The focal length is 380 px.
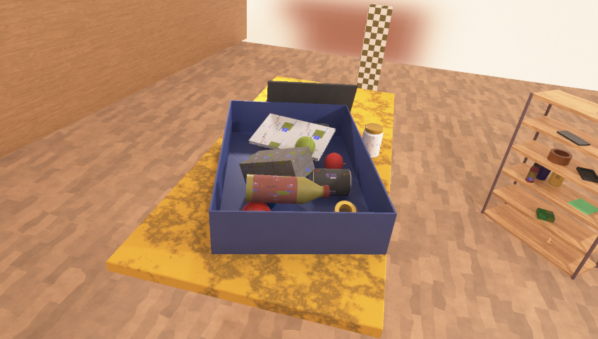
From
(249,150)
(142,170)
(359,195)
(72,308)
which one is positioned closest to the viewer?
(359,195)

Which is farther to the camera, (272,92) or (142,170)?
(142,170)

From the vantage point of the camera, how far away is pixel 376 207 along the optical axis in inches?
37.99

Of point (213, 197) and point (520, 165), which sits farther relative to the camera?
point (520, 165)

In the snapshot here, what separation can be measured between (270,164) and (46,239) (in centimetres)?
165.1

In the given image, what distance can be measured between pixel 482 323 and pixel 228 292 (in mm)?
1477

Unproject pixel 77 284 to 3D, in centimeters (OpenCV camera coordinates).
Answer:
(-102.4, 53.2, 177.5)

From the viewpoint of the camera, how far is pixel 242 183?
1091 millimetres

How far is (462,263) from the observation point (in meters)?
2.09

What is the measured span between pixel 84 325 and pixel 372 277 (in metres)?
1.37

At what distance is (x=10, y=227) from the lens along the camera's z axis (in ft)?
6.74

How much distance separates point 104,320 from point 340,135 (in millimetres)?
1261

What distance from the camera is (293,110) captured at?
132.9cm

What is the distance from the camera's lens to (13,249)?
1.93 meters

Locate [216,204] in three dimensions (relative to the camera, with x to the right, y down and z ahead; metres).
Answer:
(-0.193, 0.082, 0.903)

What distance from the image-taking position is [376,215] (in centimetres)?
82.9

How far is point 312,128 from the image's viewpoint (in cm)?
120.4
